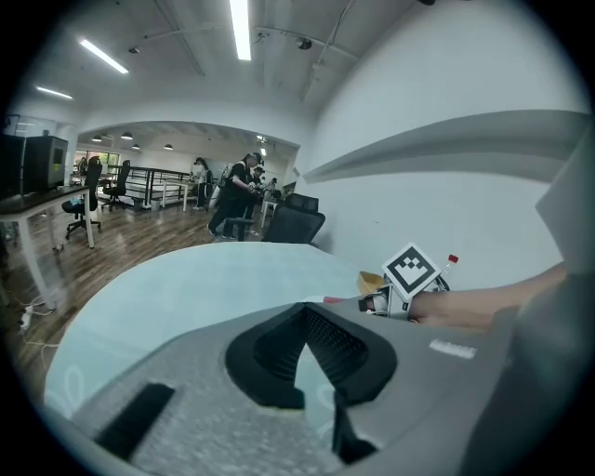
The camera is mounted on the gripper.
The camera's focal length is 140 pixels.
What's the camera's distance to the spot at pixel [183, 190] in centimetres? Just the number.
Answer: 383.7
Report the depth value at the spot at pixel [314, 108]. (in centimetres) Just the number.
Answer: 245.8
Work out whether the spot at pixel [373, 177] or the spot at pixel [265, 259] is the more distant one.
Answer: spot at pixel [373, 177]
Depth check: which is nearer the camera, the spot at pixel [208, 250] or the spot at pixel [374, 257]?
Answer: spot at pixel [208, 250]
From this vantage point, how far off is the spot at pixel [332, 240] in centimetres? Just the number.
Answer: 145.9
